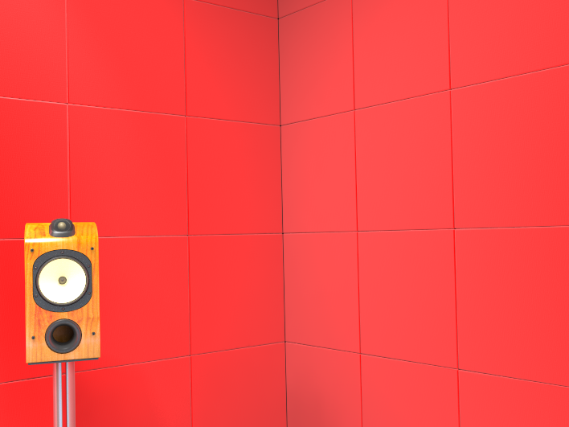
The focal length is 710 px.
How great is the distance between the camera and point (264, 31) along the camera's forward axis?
3.28m

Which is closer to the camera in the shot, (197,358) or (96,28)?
(96,28)

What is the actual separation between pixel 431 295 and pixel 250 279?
91 cm

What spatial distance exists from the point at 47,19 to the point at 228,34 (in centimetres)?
80

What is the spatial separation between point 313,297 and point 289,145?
2.31 feet

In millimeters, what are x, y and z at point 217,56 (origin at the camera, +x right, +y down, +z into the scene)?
(-290, -680, 3121)

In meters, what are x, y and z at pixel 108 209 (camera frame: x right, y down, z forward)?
(-0.68, -0.02, 2.79)

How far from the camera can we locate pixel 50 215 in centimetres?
265

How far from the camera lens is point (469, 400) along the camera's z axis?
2.46m

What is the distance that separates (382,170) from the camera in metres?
2.80

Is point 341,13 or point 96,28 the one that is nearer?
point 96,28

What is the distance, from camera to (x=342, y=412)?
2.98 meters

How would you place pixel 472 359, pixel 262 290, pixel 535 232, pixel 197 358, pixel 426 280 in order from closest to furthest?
pixel 535 232, pixel 472 359, pixel 426 280, pixel 197 358, pixel 262 290

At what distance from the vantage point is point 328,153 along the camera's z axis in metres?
3.06

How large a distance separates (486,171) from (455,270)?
37cm

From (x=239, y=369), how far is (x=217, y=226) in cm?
63

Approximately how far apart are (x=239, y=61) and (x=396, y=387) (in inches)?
61.3

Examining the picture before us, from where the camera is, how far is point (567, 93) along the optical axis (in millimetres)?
2169

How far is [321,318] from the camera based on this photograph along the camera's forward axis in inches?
121

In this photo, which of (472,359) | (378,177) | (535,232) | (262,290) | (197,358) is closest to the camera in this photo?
(535,232)

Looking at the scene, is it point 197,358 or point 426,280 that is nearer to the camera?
point 426,280

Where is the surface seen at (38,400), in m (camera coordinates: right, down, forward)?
(-0.88, 0.67, 2.60)

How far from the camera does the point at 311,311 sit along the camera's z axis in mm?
3142
